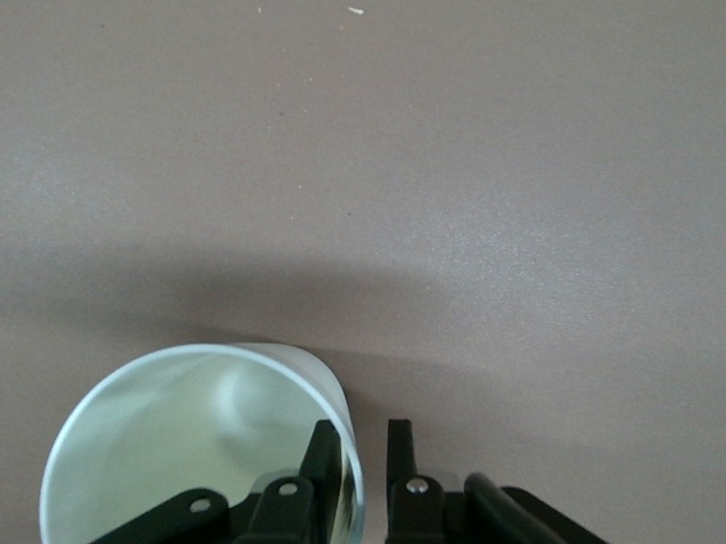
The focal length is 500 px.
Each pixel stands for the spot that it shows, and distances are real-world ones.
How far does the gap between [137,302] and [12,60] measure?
111 millimetres

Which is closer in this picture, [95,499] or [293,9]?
[95,499]

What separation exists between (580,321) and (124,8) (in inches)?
8.81

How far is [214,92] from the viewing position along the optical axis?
20.0 cm

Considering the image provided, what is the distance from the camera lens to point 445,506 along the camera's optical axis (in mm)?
108

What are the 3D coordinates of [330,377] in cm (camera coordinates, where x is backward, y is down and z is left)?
(-18.7, 4.0, 1.2)

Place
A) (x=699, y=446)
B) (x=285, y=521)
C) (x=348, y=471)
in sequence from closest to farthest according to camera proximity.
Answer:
(x=285, y=521)
(x=348, y=471)
(x=699, y=446)

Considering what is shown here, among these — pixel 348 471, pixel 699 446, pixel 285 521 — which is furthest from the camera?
pixel 699 446

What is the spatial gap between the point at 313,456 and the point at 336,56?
152 millimetres

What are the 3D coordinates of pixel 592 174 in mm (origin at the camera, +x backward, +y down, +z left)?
(-196, -40, -93)

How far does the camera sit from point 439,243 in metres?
0.197

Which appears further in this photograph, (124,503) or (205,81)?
(205,81)

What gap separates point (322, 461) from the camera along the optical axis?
5.25 inches

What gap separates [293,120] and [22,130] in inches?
4.30

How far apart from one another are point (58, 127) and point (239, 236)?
86 mm

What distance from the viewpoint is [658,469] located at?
192 millimetres

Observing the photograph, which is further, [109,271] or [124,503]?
[109,271]

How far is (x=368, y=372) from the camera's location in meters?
0.196

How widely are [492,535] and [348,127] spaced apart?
153mm

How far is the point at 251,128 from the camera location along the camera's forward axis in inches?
7.86

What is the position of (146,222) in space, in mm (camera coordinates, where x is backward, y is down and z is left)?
(-199, -20, 86)

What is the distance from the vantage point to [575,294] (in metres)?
0.195

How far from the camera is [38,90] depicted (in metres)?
0.202
